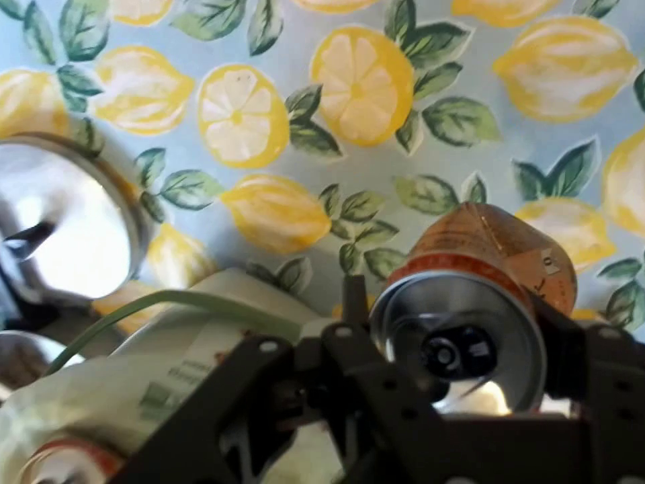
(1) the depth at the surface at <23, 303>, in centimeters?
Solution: It's about 47.1 cm away.
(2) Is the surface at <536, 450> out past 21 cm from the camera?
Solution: no
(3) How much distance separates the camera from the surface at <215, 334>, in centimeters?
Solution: Close to 34.5 cm.
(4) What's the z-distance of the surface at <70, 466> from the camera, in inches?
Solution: Looks like 9.6 in.
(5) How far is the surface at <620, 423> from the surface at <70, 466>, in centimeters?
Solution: 24.9 cm
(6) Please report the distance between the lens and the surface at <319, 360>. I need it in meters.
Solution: Roughly 0.120 m from the viewpoint.
